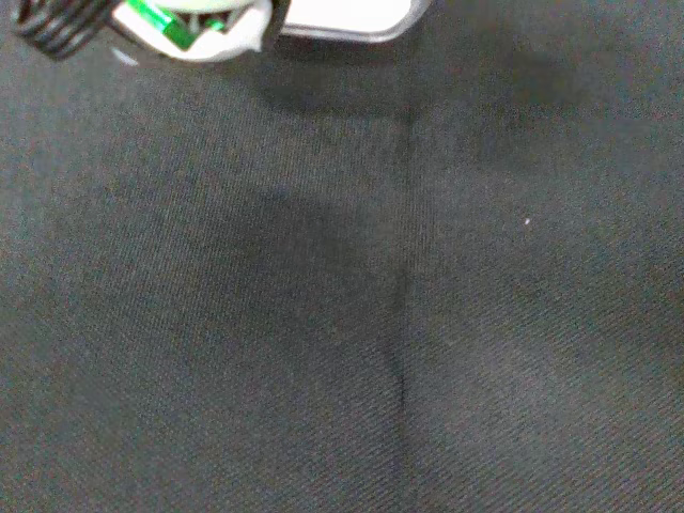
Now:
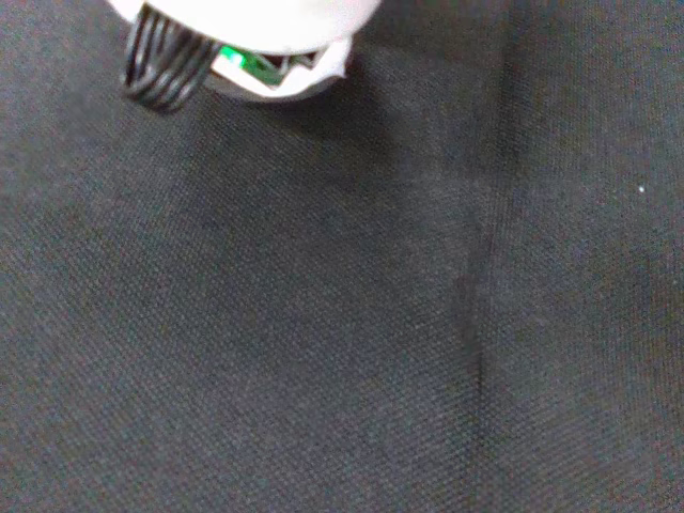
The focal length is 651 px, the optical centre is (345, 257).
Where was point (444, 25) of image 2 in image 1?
[355, 87]
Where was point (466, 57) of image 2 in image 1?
[376, 114]
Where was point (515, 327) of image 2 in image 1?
[429, 349]
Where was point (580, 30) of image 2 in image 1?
[473, 82]
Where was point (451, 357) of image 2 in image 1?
[377, 380]
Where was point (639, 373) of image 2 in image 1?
[531, 377]
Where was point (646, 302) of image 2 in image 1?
[535, 317]
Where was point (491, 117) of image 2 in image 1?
[400, 167]
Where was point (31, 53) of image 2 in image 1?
out of view
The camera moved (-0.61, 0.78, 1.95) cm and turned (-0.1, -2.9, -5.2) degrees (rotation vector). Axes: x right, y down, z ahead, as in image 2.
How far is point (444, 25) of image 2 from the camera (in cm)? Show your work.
In image 1: (355, 87)
Lens distortion: small
With the camera's turn undone = (355, 87) rotated by (0.1, 2.9, 5.2) degrees = (403, 88)
Shift in y = 88 - 25 = 63 px
Pixels from centre = 88 - 257 = -169 px
Depth = (focal length · move down - pixels from centre · move ahead) / shift = (651 · 0.78 - (-169) · 1.95) / 63 = (507.78 - (-329.55)) / 63 = 837.33 / 63 = 13.3 cm
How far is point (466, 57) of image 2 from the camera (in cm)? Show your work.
In image 1: (376, 114)
Lens distortion: small
With the camera's turn undone = (376, 114) rotated by (0.1, 2.9, 5.2) degrees = (422, 117)
Shift in y = 117 - 57 = 60 px
Pixels from centre = 117 - 257 = -140 px
Depth = (focal length · move down - pixels from centre · move ahead) / shift = (651 · 0.78 - (-140) · 1.95) / 60 = (507.78 - (-273)) / 60 = 780.78 / 60 = 13.0 cm
